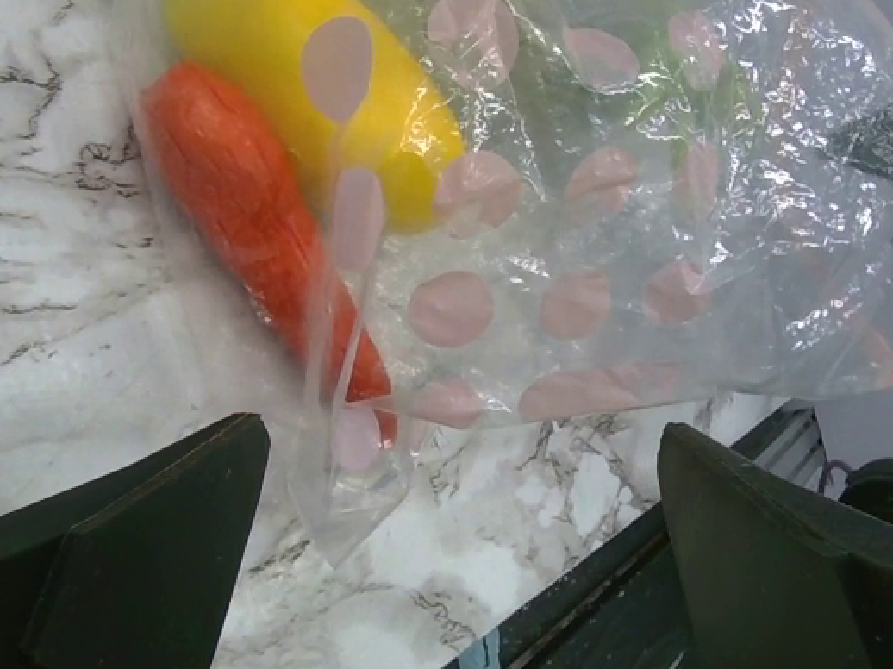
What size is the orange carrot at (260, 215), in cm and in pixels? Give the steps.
Real size ≈ 9.1 cm
Edges: (164, 78), (349, 340)
Apparent size = √((349 − 164)² + (340 − 78)²) = 321 px
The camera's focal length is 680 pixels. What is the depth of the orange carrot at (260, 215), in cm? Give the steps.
Distance from the camera = focal length × real size / apparent size = 680 × 9.1 / 321 = 19.3 cm
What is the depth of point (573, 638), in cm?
34.3
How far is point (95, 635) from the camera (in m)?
0.09
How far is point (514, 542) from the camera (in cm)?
32.0
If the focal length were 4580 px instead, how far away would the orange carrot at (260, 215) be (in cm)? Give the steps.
Distance from the camera = focal length × real size / apparent size = 4580 × 9.1 / 321 = 129.8 cm
